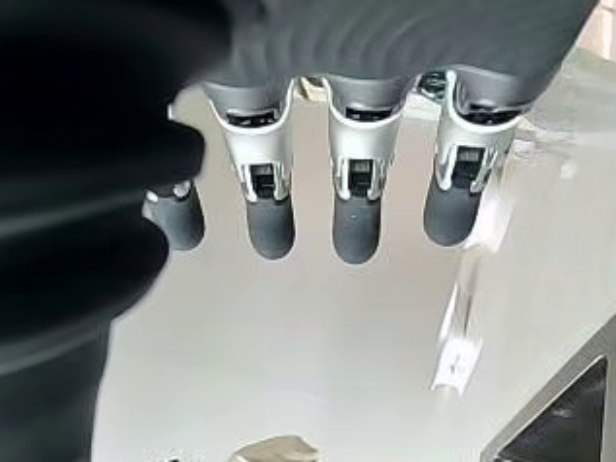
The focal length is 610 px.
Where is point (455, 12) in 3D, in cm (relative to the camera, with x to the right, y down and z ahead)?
(1.9, -2.8, 8.5)

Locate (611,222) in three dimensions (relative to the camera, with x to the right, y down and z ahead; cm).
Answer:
(22.5, -0.4, 46.2)

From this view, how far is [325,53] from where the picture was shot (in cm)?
8.5

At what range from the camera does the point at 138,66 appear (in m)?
0.06

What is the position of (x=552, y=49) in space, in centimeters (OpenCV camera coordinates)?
(3.6, -2.6, 9.6)

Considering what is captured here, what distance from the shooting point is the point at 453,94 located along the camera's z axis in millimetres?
121

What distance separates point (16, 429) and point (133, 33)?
0.04 m

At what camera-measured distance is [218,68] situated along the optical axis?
70 millimetres

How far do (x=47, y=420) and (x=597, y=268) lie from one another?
0.48 metres

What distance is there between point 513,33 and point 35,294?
7.3 centimetres

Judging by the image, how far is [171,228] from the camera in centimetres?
21.6

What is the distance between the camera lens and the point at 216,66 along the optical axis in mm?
67

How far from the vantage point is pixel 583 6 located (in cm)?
8.8

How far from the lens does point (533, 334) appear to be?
0.64m

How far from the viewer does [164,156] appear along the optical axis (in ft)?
0.19
